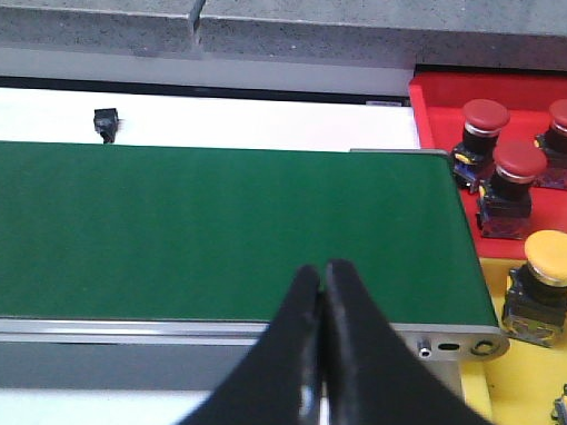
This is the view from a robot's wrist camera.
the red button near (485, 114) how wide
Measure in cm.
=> Best guess: 3.5 cm.
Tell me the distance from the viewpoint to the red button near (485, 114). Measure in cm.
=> 44.6 cm or so.
